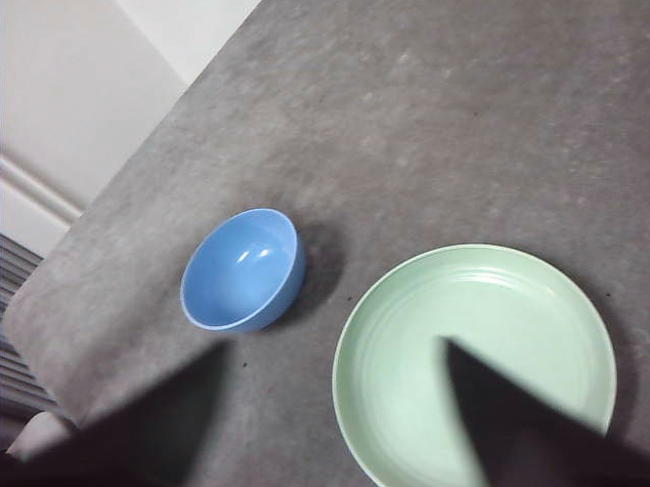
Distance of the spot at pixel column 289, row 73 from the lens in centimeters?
71.8 cm

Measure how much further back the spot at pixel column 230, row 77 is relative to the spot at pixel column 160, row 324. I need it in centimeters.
25.5 cm

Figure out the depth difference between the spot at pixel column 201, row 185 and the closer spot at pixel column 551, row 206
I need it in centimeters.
27.1 cm

